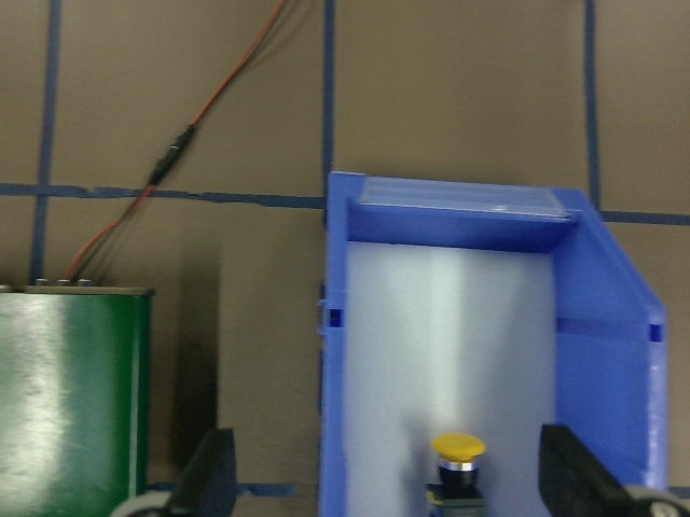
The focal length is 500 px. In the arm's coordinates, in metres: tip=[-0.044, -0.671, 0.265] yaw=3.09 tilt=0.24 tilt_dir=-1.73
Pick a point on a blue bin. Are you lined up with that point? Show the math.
Blue bin: pixel (609, 345)
Going straight down, the gripper lands at: (356, 371)
Offset right in the picture ≈ 0.172 m
Offset up in the picture ≈ 0.018 m
Picture right, in the arm's axes = (cos(yaw), sin(yaw)) = (cos(3.09), sin(3.09)) = (-0.999, 0.052)
Picture up, in the arm's axes = (-sin(yaw), cos(yaw)) = (-0.052, -0.999)
Move = offset right × picture right + offset up × picture up = 0.172 × (-0.999, 0.052) + 0.018 × (-0.052, -0.999) = (-0.173, -0.009) m
New position = tip + move = (-0.044, -0.671) + (-0.173, -0.009) = (-0.217, -0.680) m
Length of the move = √((-0.173)² + (-0.009)²) = 0.173 m
Lined up (within 0.02 m)? 0.173 ≥ 0.02, so no
